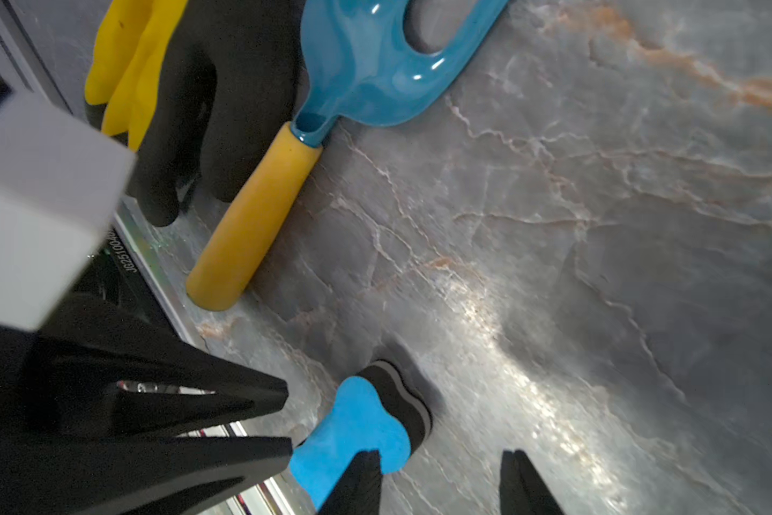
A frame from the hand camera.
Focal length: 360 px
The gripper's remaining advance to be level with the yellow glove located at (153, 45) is 12 cm.
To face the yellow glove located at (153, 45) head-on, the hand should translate 13 cm to the left and 10 cm up.
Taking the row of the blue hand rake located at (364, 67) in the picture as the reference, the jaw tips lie below it.
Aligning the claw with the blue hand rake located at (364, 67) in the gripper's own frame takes 3 cm to the left and 9 cm up.
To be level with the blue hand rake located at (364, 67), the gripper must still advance 9 cm.
